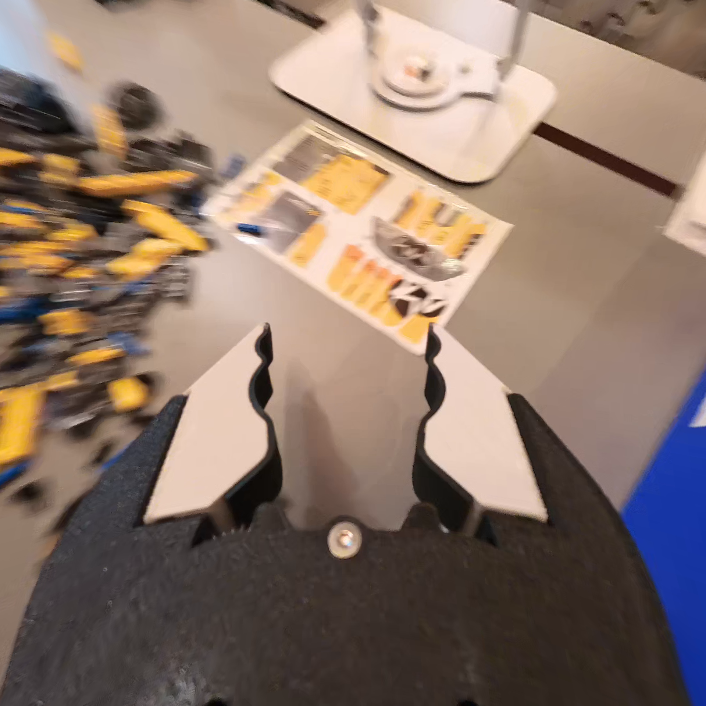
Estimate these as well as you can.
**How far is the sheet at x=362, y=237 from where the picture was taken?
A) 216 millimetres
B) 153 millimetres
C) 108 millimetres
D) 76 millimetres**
A) 216 millimetres

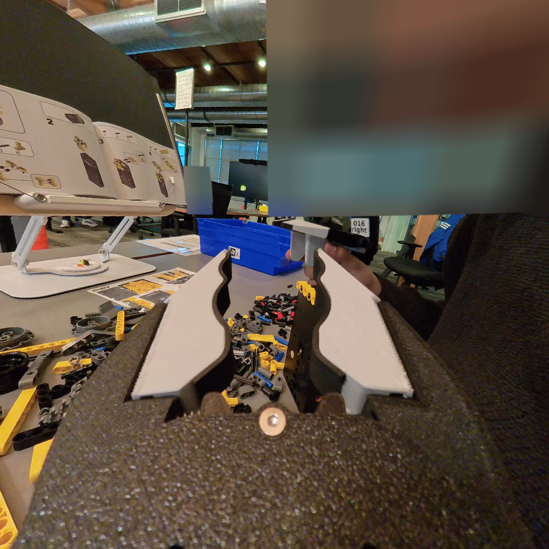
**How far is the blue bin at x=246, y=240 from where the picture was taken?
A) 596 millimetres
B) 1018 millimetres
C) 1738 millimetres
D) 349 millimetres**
A) 596 millimetres

